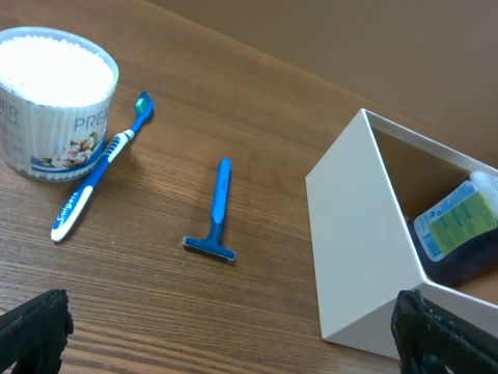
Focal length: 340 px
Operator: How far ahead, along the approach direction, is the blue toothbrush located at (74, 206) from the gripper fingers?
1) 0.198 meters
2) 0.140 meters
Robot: 2
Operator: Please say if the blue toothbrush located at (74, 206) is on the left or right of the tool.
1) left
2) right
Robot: 1
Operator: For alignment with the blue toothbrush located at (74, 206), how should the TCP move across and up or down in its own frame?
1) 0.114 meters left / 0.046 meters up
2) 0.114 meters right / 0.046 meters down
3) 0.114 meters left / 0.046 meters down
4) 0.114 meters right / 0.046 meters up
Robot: 3
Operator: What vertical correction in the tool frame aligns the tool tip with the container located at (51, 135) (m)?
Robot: 0.006 meters up
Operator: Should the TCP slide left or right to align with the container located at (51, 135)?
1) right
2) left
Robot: 2
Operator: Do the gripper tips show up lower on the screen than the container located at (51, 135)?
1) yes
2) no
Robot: 1
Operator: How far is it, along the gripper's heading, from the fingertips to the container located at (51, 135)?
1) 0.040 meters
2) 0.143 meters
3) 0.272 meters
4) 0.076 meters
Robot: 2
